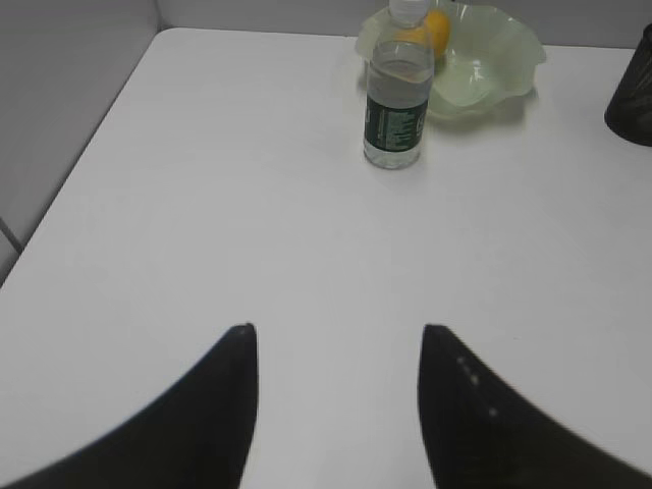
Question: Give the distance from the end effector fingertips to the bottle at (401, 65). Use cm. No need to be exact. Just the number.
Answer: 37

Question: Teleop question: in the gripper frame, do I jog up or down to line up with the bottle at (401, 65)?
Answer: up

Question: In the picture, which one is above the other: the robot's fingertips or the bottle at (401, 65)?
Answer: the bottle at (401, 65)

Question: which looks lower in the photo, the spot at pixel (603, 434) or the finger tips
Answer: the spot at pixel (603, 434)

